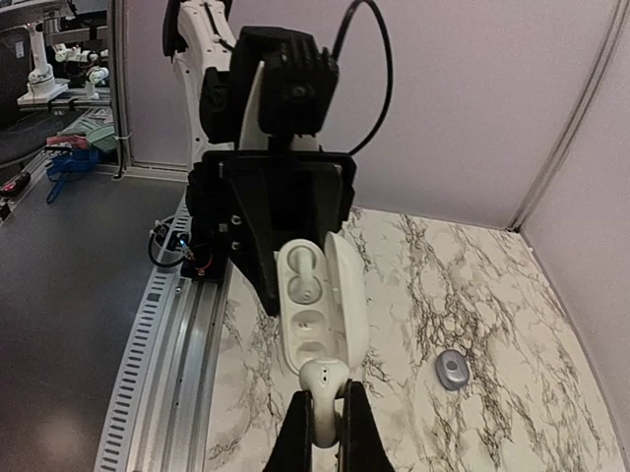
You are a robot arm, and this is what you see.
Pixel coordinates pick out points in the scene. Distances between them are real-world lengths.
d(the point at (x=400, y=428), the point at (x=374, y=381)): 7.6 cm
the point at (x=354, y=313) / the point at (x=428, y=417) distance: 36.6 cm
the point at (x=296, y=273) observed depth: 15.7 cm
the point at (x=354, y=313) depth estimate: 13.9 cm
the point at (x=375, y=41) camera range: 55.5 cm
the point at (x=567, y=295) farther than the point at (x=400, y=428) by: 24.1 cm
